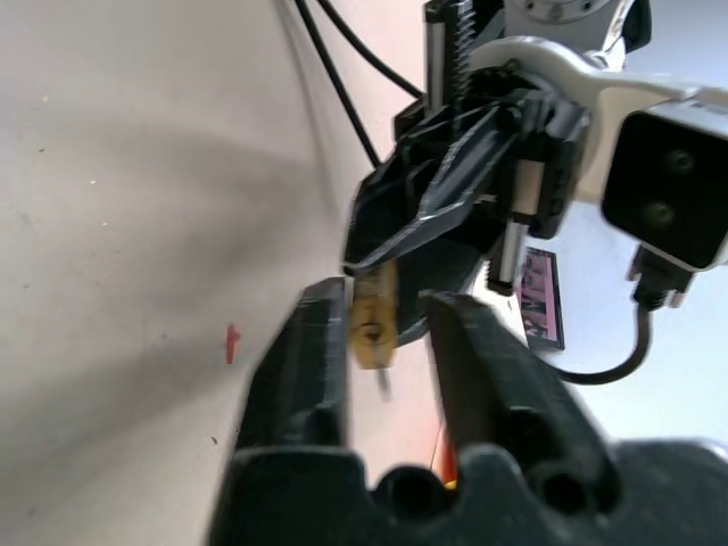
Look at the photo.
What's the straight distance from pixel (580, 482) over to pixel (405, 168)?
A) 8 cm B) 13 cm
A

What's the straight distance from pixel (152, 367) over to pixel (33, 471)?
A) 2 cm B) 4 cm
B

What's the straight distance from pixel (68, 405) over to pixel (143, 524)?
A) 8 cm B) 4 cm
B

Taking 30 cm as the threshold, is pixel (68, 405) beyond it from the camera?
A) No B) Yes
A

